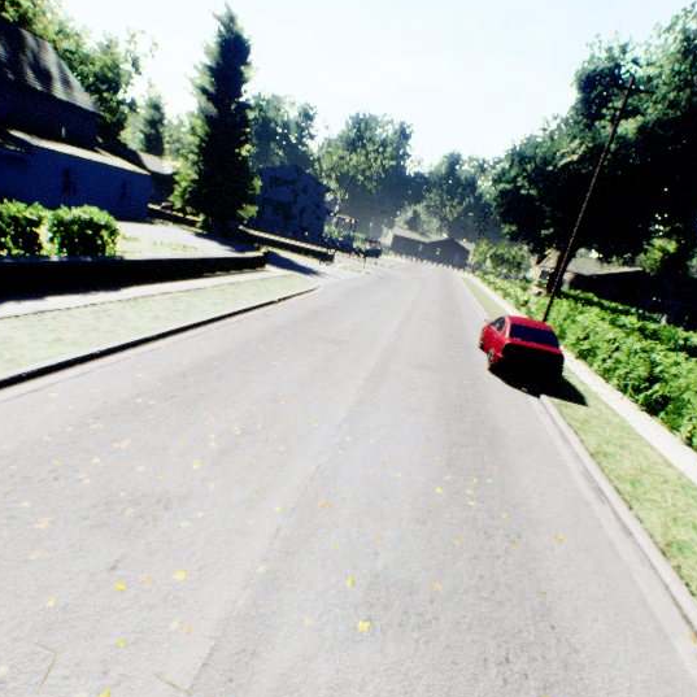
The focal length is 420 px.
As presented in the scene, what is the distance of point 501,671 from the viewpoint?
324 centimetres

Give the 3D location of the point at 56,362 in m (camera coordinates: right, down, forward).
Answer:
(-4.50, 0.23, 6.54)

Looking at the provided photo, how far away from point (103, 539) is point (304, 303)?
13.0 metres

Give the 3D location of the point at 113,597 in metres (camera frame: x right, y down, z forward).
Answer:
(-1.80, 1.92, 3.18)

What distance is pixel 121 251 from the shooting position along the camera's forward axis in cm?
1753

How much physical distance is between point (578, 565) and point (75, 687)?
4.91 metres

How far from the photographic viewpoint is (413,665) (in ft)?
10.3

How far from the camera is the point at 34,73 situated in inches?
1165

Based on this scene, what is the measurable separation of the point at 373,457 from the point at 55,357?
5248 millimetres

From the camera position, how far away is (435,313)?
70.3 ft

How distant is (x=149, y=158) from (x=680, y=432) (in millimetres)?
73833

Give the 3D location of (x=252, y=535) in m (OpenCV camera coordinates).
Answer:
(-0.95, 1.86, 4.08)

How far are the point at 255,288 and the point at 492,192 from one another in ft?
111

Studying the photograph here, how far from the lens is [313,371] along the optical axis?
8.99 metres

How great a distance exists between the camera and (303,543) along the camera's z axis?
13.5 feet

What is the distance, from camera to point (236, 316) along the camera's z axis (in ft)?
39.7

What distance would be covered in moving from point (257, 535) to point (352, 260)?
42850mm

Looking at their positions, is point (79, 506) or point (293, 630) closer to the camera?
point (293, 630)

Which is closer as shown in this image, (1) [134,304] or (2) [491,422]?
(2) [491,422]

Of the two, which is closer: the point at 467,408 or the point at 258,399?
the point at 258,399

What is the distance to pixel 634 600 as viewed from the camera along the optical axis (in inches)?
171

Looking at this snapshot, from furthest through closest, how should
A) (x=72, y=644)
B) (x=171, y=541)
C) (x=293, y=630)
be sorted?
1. (x=171, y=541)
2. (x=293, y=630)
3. (x=72, y=644)

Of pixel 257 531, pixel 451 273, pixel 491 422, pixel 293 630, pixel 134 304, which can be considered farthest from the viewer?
pixel 451 273
